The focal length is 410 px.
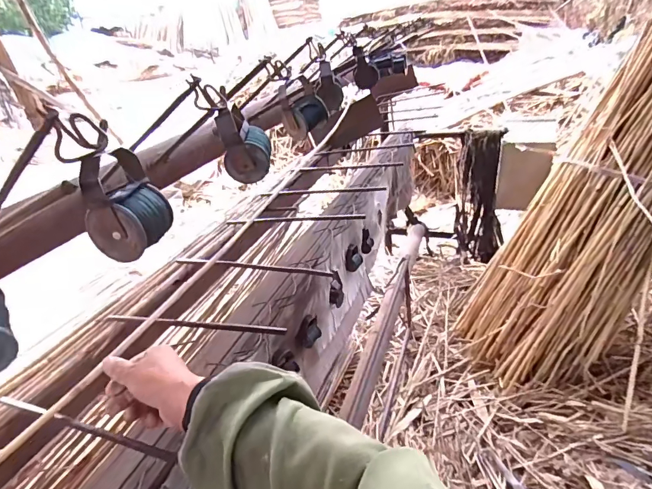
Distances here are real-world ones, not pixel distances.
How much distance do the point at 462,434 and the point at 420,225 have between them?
1.044 m

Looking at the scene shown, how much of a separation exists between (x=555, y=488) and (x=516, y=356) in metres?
0.444

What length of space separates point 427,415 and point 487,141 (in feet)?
3.906

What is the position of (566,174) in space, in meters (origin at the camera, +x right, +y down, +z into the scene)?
(0.810, -0.239, 1.436)

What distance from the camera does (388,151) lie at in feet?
4.930

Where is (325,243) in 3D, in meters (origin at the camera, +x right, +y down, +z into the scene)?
(-0.003, -0.004, 1.012)

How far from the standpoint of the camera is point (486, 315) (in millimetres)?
1621

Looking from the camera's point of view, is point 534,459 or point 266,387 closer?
point 266,387

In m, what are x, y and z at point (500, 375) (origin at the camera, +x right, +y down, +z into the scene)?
(0.628, 0.472, 1.519)

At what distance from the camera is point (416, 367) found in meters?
1.600

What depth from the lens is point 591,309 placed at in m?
1.361

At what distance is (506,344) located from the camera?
4.995ft

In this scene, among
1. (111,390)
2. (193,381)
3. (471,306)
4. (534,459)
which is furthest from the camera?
(471,306)

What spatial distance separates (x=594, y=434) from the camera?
1.240 m

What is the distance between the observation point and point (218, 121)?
0.400 metres

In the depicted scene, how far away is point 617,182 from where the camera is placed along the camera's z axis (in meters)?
1.268

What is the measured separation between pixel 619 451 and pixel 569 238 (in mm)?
629

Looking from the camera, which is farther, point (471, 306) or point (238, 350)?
point (471, 306)

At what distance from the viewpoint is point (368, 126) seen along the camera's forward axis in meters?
1.208

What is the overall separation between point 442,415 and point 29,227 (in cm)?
132.1

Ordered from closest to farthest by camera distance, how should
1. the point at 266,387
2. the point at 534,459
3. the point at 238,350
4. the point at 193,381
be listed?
the point at 266,387 → the point at 193,381 → the point at 238,350 → the point at 534,459

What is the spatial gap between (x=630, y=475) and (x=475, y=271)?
105.4 cm

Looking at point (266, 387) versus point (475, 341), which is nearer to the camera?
point (266, 387)
